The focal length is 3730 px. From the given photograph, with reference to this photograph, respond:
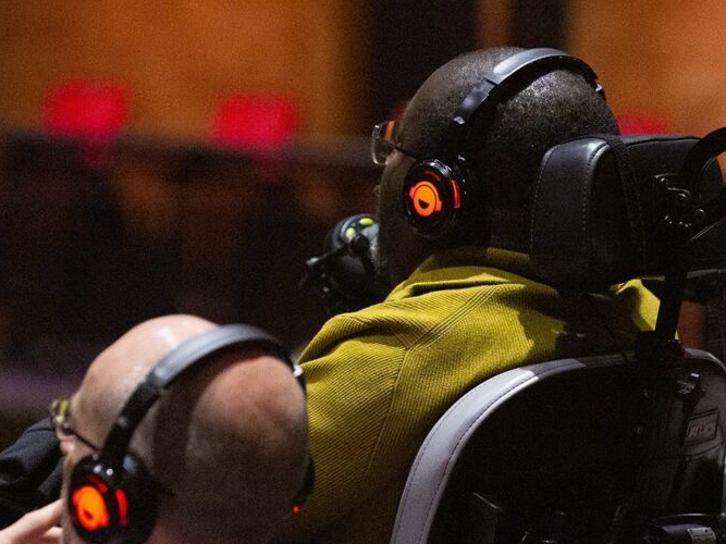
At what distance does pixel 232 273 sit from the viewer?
486 inches

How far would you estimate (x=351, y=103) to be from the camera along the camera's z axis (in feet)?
50.6

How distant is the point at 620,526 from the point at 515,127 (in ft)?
1.58

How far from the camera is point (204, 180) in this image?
1336 cm

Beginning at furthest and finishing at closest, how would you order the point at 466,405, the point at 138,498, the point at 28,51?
the point at 28,51
the point at 466,405
the point at 138,498

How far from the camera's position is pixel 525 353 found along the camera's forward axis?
13.1 feet

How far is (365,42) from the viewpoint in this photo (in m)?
15.2

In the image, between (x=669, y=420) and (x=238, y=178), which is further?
(x=238, y=178)

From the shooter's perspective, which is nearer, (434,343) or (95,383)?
(95,383)

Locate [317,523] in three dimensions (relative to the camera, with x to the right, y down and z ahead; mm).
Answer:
(-48, 263, 3891)

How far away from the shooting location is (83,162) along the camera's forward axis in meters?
13.8

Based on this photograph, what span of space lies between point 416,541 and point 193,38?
43.2ft

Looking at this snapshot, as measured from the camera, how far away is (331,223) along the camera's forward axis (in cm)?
1244

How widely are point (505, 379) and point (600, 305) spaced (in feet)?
1.37

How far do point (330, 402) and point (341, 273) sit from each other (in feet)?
2.99

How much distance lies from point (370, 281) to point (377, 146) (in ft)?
1.30

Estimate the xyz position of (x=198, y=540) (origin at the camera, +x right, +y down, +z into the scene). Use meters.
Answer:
(-0.12, 0.20, 2.71)

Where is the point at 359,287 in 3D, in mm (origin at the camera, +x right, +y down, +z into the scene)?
(-4, 20, 4731)

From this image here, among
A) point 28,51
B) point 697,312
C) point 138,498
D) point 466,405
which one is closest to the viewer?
point 138,498

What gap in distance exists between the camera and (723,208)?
406 centimetres

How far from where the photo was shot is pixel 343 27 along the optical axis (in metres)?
15.4

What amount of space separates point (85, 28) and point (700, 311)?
25.4 ft

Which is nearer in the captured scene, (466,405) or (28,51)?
(466,405)
